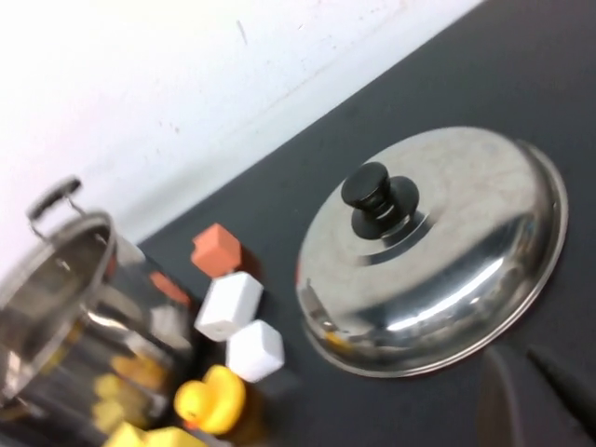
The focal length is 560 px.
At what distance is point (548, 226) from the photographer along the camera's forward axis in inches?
14.33

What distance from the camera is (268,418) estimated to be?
1.357ft

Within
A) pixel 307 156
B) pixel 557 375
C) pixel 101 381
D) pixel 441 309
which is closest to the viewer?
pixel 557 375

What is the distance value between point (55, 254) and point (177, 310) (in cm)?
16.5

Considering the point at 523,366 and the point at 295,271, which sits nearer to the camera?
the point at 523,366

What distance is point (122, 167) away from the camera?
73.3cm

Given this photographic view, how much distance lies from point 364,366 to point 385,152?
0.622ft

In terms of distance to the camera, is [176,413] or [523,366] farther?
[176,413]

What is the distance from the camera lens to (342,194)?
1.352ft

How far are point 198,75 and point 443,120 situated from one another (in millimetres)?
300

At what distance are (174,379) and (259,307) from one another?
94mm

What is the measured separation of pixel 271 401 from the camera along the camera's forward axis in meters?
0.423

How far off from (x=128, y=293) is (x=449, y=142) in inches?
11.14

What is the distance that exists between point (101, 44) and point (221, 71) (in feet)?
0.442

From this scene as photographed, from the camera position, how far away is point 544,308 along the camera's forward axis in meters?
0.342

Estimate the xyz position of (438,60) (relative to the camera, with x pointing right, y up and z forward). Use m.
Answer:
(0.146, 0.181, 0.585)

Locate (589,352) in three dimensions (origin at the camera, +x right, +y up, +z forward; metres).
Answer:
(0.159, -0.064, 0.310)

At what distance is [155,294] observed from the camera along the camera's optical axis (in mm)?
495

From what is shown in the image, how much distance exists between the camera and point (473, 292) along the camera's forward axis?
35.0 centimetres

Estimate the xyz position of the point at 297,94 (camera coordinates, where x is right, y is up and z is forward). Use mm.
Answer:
(2, 170, 680)

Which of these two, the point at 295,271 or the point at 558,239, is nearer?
the point at 558,239

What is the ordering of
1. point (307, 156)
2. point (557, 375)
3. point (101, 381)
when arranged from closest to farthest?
point (557, 375) < point (101, 381) < point (307, 156)

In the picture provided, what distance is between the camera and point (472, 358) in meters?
0.349
